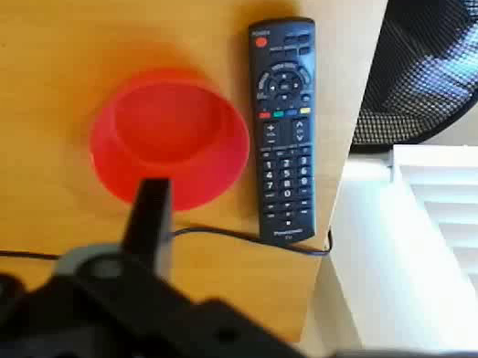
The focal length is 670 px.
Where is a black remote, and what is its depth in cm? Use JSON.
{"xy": [281, 39], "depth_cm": 48.9}
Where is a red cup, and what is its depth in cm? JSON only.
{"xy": [168, 132], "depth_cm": 54.6}
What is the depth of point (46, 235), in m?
0.590
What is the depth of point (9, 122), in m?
0.525
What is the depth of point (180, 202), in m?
0.539
